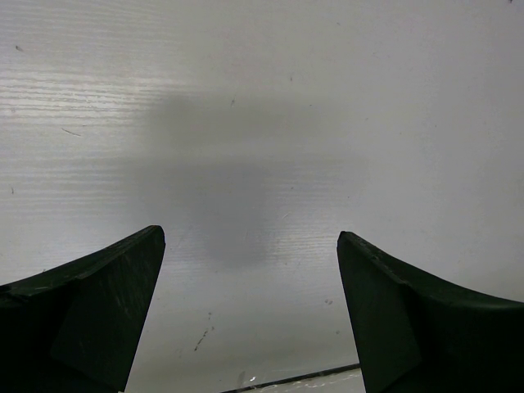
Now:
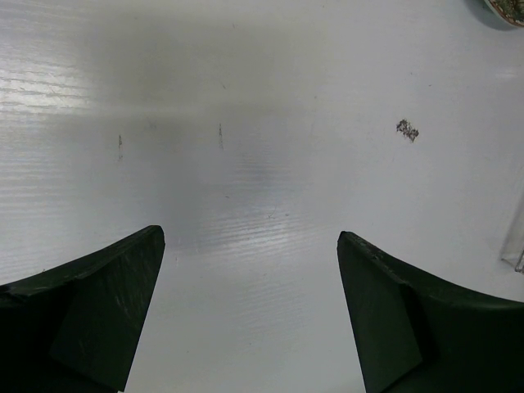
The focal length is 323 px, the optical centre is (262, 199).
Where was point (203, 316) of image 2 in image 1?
[309, 149]
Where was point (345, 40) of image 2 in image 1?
out of view
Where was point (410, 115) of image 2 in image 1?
out of view
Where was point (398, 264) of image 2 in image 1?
on the gripper
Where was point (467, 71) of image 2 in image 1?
out of view
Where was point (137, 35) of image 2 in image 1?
out of view
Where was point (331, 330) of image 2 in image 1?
[425, 204]
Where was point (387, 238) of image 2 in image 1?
[483, 108]
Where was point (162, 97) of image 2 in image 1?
out of view
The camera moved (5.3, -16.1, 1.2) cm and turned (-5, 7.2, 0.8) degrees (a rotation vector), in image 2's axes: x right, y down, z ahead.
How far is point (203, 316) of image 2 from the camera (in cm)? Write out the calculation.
Same point in image 1: (309, 149)
Lens distortion: small
With the camera's turn undone = (309, 149) rotated by (5, -7.2, -0.8) degrees = (268, 120)
Parallax in y = 120 - 316 = -196 px
Pixels from centre = 120 - 199 = -79 px
Depth = (focal length * move down - pixels from centre * move ahead) / parallax = (323 * (-16.1) - (-79) * 1.2) / (-196) = (-5200.3 - (-94.8)) / (-196) = -5105.5 / (-196) = 26.0 cm
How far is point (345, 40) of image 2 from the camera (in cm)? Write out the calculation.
Same point in image 1: out of view, so can't triangulate
Depth ~ 23.4 cm
